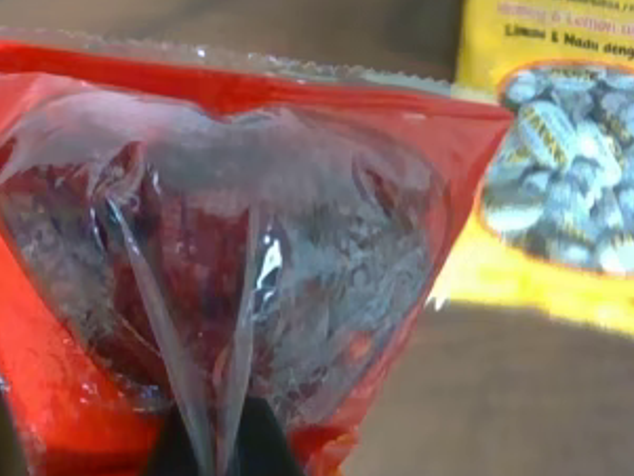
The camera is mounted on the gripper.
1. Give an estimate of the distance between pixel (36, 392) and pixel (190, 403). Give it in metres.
roughly 0.031 metres
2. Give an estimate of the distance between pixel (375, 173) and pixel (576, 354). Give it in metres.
roughly 0.213 metres
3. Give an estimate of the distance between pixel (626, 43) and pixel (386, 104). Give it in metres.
roughly 0.188 metres
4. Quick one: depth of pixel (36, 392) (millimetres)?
Around 103 millimetres.
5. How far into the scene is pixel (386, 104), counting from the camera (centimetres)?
Roughly 12.2 centimetres from the viewpoint.
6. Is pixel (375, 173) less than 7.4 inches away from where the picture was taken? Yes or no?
Yes
